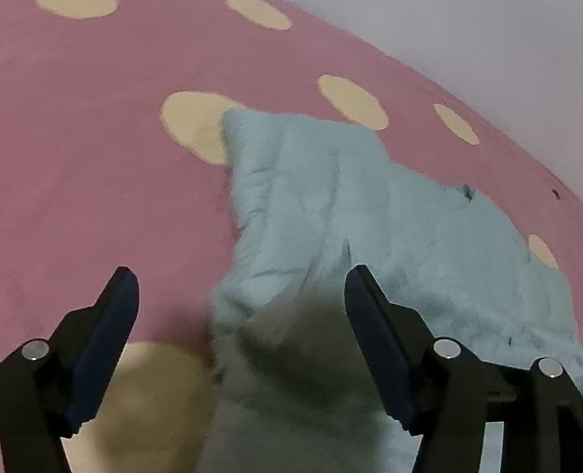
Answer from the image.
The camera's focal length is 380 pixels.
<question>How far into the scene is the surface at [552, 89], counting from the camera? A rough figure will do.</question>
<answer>26 inches</answer>
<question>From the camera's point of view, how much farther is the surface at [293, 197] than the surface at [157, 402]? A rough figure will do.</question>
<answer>4 inches</answer>
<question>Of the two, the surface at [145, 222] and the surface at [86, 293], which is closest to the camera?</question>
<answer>the surface at [86, 293]</answer>
